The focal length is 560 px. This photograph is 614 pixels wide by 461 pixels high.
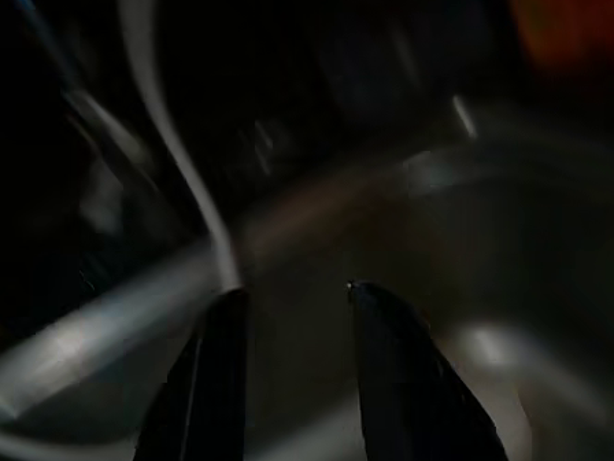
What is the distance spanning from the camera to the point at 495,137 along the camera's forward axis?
40.3cm

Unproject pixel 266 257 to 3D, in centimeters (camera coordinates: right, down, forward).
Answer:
(-3.1, 2.0, 41.2)

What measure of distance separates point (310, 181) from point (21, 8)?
0.778 feet

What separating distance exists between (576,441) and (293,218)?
0.242 meters

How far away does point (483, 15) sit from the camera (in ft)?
1.426

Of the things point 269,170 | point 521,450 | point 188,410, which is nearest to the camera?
point 188,410

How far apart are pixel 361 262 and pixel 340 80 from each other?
0.146 m

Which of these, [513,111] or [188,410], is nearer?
[188,410]

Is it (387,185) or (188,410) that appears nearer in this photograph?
(188,410)

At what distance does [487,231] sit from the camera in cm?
41.9

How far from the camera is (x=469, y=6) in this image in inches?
16.85

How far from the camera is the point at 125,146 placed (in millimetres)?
374

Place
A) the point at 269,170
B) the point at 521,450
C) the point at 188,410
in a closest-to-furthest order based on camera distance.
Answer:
the point at 188,410 → the point at 521,450 → the point at 269,170

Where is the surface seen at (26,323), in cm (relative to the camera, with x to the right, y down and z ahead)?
(-22.2, 7.3, 42.1)

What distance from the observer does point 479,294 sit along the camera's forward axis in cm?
45.1

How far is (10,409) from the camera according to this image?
389 mm

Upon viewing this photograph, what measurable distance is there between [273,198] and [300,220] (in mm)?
30

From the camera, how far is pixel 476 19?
434mm

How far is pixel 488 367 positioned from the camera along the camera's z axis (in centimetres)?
44.7

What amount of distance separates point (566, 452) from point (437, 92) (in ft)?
0.892

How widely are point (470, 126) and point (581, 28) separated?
0.305 ft

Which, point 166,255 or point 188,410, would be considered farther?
point 166,255

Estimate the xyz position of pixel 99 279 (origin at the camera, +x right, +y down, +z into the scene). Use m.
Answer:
(-0.166, 0.039, 0.430)
